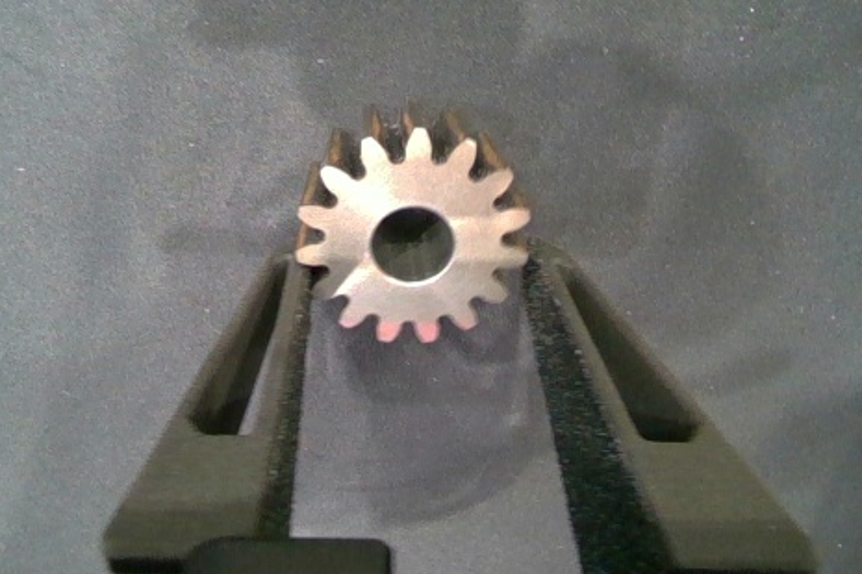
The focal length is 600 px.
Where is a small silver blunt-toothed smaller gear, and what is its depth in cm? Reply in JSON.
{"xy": [414, 241], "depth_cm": 12.6}
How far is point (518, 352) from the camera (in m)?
0.15
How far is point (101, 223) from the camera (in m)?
0.13
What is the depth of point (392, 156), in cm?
11.7
